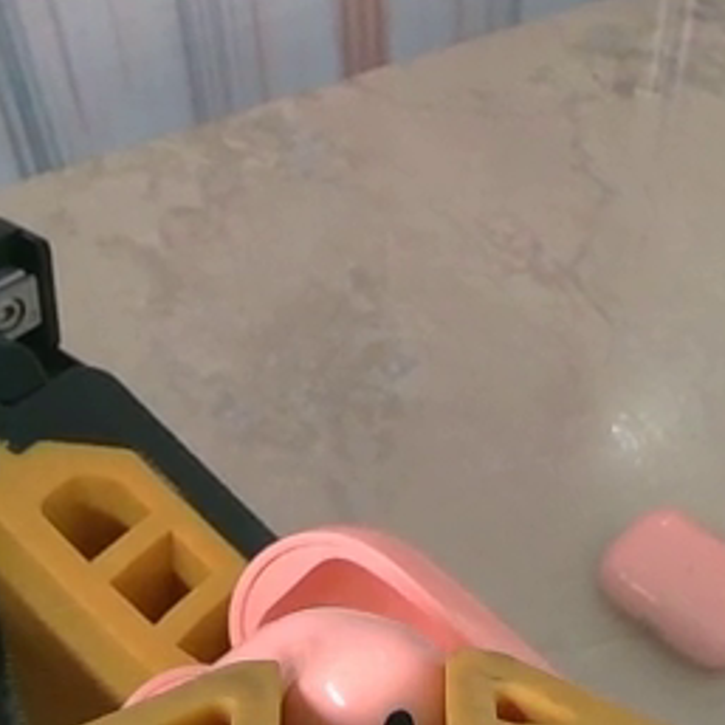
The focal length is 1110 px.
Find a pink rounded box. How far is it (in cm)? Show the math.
Pixel: (669, 574)
Edge pixels: (655, 631), (723, 541)
Size in pixels = sqrt((723 - 655)^2 + (631 - 541)^2) = 113 px
Actual size ≈ 4.3 cm
Distance from the camera = focal length * actual size / size in pixels = 1110 * 4.3 / 113 = 42.2 cm
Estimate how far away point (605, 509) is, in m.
0.45
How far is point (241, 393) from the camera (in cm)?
50.2
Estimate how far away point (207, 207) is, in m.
0.59
